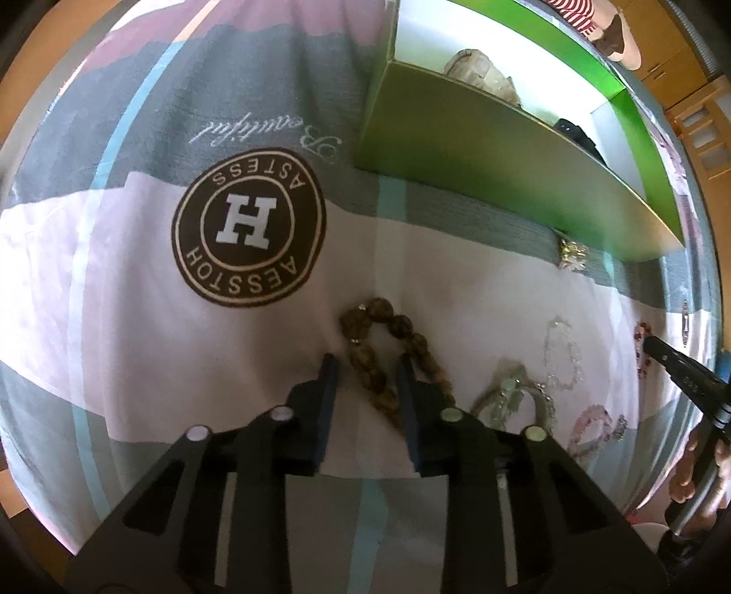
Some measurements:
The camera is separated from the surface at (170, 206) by 11 cm.
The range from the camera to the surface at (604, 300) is 16 cm.
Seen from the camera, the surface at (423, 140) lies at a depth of 11 cm.
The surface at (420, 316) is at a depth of 13 cm.
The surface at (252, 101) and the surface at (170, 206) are 8 cm apart.
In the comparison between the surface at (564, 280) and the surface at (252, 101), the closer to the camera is the surface at (252, 101).
